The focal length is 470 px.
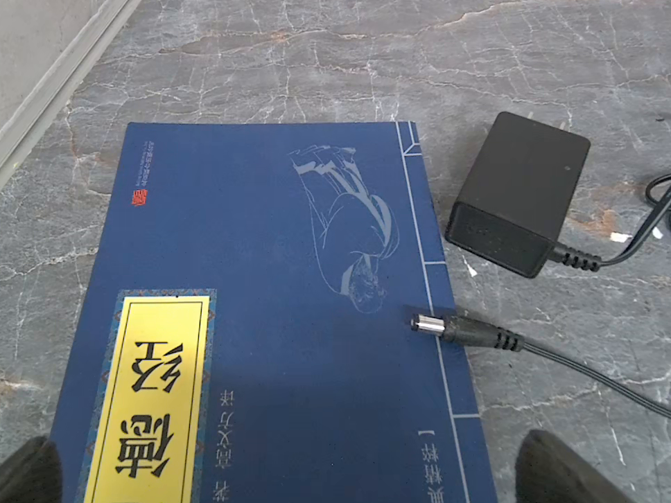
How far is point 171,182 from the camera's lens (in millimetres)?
183

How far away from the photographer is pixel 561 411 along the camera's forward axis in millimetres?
161

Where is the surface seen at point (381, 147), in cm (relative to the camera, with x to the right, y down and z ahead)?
(1.9, -4.3, 20.1)

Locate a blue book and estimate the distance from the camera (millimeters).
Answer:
(273, 386), 150 millimeters

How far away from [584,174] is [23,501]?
217 mm

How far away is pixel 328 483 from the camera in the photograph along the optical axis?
139mm

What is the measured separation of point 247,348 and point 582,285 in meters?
0.124

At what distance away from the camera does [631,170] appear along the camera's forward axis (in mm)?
209

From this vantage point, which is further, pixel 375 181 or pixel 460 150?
pixel 460 150

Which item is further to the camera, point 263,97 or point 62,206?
point 263,97

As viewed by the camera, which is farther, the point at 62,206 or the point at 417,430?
the point at 62,206

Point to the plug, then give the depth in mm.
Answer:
[432, 327], 157 mm

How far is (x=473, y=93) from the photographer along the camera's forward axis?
9.23 inches

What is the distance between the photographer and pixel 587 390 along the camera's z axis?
0.165 meters

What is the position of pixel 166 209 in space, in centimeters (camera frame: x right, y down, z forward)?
(-6.7, -1.6, 17.7)

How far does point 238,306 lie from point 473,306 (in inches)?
3.34

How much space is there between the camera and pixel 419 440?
0.479ft

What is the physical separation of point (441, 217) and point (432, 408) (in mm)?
75

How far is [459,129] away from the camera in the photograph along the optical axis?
222 millimetres
